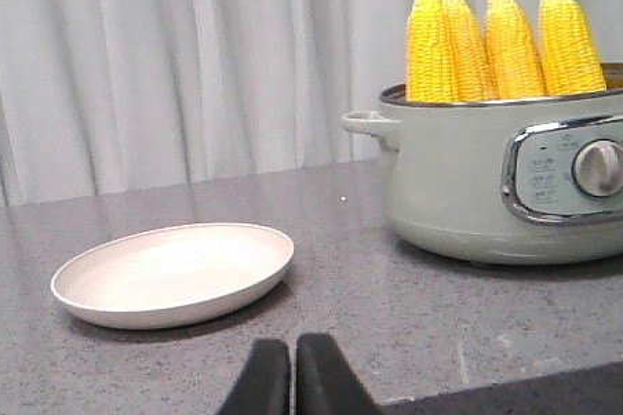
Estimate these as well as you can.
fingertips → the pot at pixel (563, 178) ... 0.407 meters
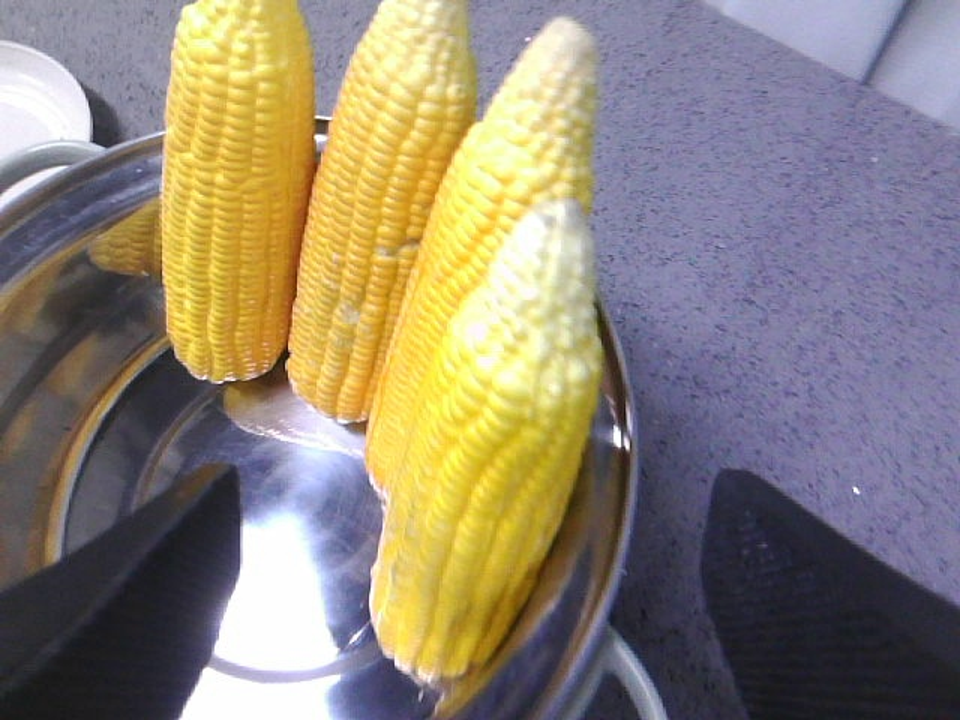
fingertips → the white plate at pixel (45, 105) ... 0.445 meters
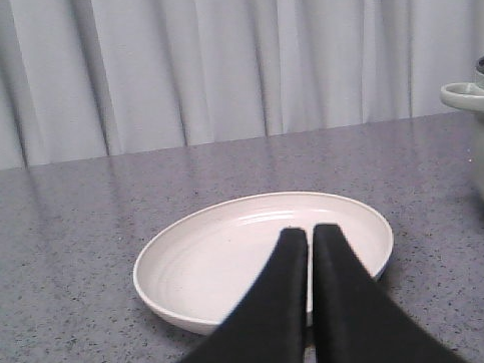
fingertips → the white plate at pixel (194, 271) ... 0.297 meters
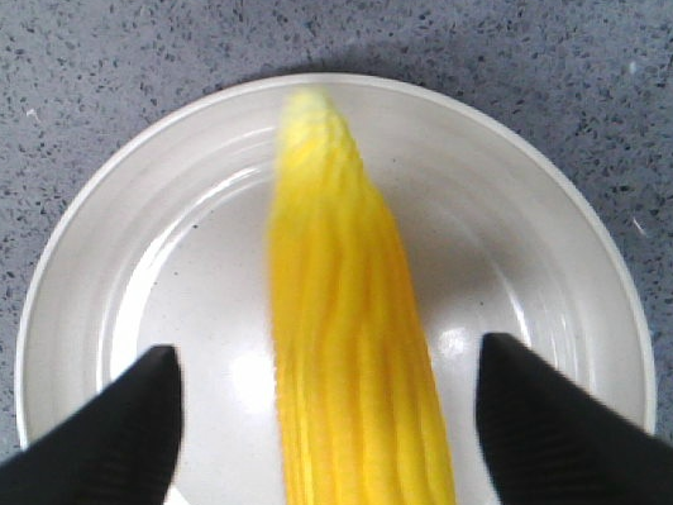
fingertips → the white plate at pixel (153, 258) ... 0.109 meters
